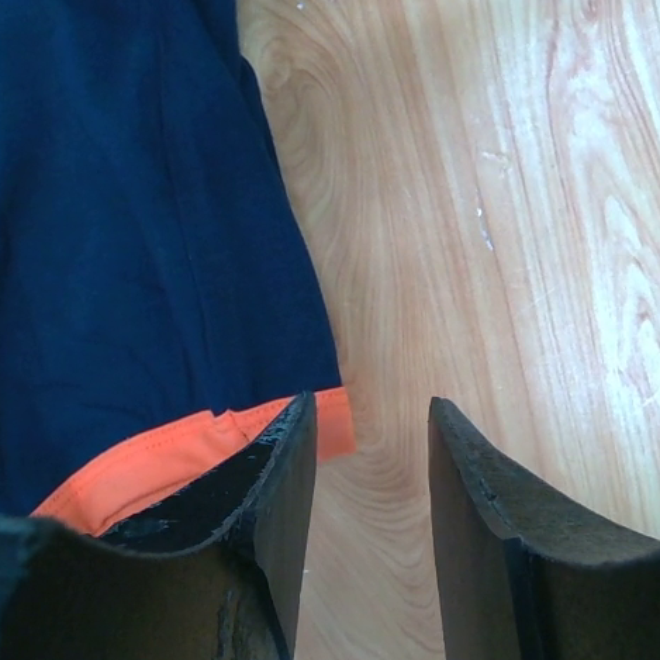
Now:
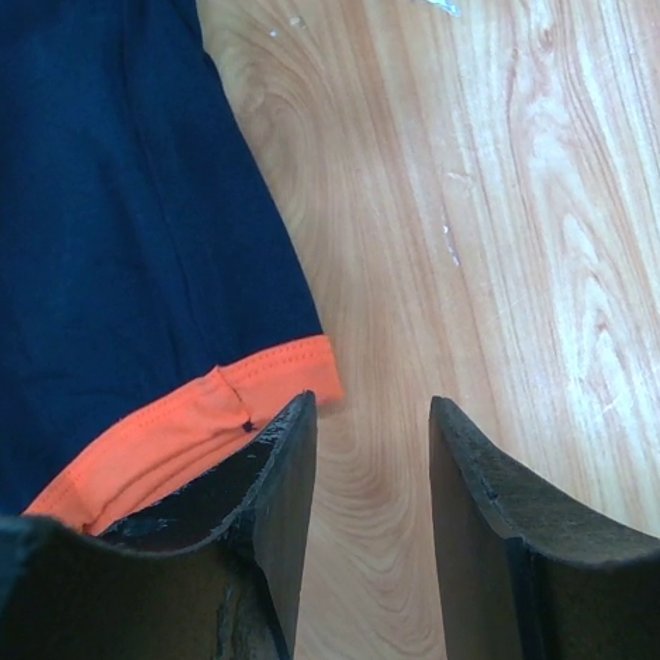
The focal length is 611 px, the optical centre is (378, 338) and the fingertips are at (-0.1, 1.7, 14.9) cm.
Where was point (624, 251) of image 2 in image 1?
out of view
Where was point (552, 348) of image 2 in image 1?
[590, 338]
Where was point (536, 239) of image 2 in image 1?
[575, 223]
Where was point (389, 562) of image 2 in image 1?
[415, 556]
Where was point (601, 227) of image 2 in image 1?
[645, 210]
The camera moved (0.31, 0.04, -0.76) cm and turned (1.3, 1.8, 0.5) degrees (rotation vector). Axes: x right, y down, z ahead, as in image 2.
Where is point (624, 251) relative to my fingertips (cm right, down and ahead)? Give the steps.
Match in image 1: out of view, so can't triangulate
Estimated depth ≈ 18.3 cm
Right of the camera = (x - centre x) × depth / focal length = (624 - 378) × 18.3 / 611 = 7.4 cm
Down from the camera = (y - centre y) × depth / focal length = (251 - 338) × 18.3 / 611 = -2.6 cm
Offset = (right, down, depth) - fingertips = (7.4, -2.6, 18.3) - (-0.1, 1.7, 14.9) = (7.5, -4.3, 3.4) cm
Between the fingers? no
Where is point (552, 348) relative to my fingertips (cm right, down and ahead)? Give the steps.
Match in image 1: (590, 338)
Lens distortion: small
With the camera's turn undone = (590, 338) rotated by (-1.3, -1.8, -0.5) degrees = (569, 350)
Shift in x = 569 - 552 = 17 px
Pixels from centre = 569 - 378 = 191 px
Depth = (focal length × move right - pixels from centre × move ahead) / shift = (611 × 0.31 - 191 × (-0.76)) / 17 = (189.41 - (-145.16)) / 17 = 334.57 / 17 = 19.7 cm
Right of the camera = (x - centre x) × depth / focal length = (552 - 378) × 19.7 / 611 = 5.6 cm
Down from the camera = (y - centre y) × depth / focal length = (348 - 338) × 19.7 / 611 = 0.3 cm
Offset = (right, down, depth) - fingertips = (5.6, 0.3, 19.7) - (-0.1, 1.7, 14.9) = (5.7, -1.4, 4.8) cm
Between the fingers? no
